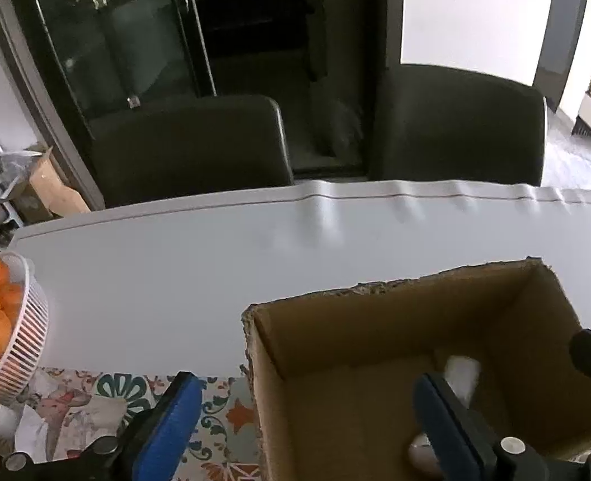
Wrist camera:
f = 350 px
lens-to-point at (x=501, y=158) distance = 622 mm
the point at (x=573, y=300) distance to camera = 351 mm
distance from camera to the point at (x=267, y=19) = 2407 mm
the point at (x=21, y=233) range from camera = 562 mm
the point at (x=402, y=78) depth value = 588 mm
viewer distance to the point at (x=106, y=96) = 1308 mm
